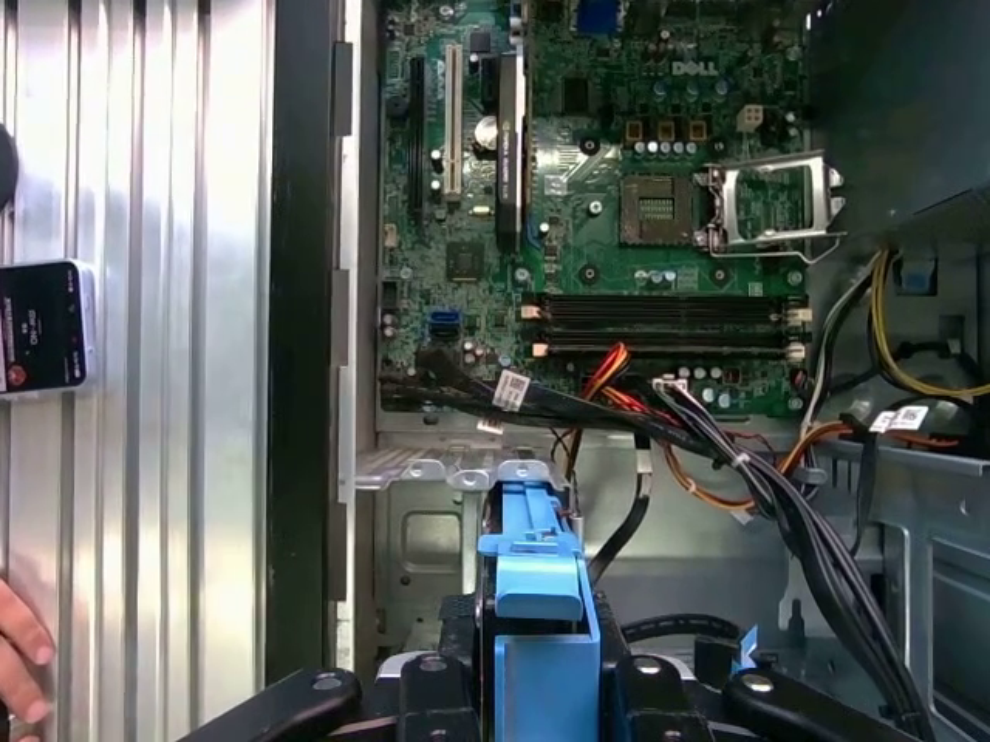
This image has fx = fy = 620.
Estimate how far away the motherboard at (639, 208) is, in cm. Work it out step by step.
Physical size ~ 23.9 cm
Edges: (384, 208), (809, 208)
Apparent size = 809 - 384 = 425 px
Distance from the camera = focal length * physical size / apparent size = 620 * 23.9 / 425 = 34.9 cm
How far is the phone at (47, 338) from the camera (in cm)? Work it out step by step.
Physical size ~ 7.6 cm
Edges: (47, 263), (47, 391)
Apparent size = 391 - 263 = 128 px
Distance from the camera = focal length * physical size / apparent size = 620 * 7.6 / 128 = 36.8 cm
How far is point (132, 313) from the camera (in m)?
0.368
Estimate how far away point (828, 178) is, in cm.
32.6
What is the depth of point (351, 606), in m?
0.200
